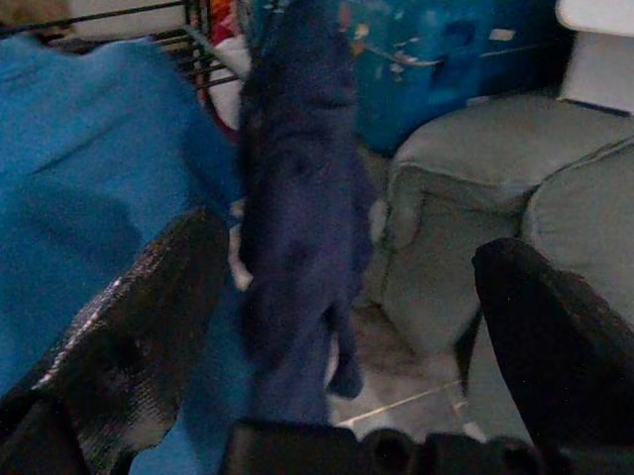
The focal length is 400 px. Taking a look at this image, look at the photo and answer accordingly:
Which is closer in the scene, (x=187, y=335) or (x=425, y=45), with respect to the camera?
(x=187, y=335)

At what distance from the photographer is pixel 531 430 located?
7.6cm

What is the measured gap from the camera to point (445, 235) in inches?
23.37

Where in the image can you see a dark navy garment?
(296,199)

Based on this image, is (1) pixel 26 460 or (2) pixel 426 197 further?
(2) pixel 426 197

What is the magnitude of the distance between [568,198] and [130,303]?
519 mm

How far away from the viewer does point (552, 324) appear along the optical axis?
0.072m

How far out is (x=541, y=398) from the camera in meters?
0.073

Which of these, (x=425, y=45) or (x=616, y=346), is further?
(x=425, y=45)

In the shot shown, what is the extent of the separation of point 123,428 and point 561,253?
1.576 feet

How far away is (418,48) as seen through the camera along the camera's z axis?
552 mm

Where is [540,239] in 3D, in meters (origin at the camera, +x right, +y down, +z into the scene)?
(0.253, 0.008, 0.454)

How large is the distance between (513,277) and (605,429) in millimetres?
32

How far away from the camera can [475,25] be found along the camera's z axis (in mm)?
569

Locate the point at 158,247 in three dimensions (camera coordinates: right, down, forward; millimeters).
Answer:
(-31, 3, 78)

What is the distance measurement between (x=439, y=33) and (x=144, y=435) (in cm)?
60.9

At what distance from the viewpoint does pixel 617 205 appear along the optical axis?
0.452 metres

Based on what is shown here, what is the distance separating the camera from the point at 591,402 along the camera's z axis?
0.062 metres
